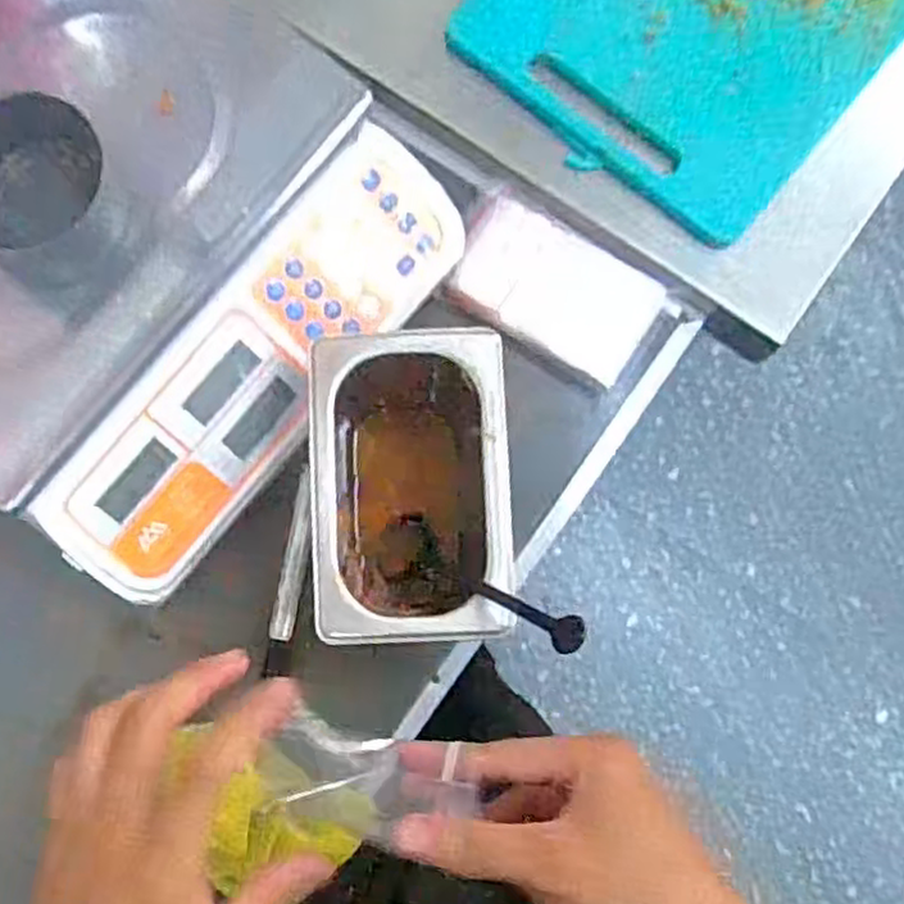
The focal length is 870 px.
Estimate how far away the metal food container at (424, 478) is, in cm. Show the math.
Endpoints: (401, 331), (414, 644)
Real size: about 19.1 cm
Size in pixels = sqrt((414 - 401)^2 + (644 - 331)^2) = 313 px
Distance from the camera = focal length * real size / size in pixels = 870 * 19.1 / 313 = 53.1 cm
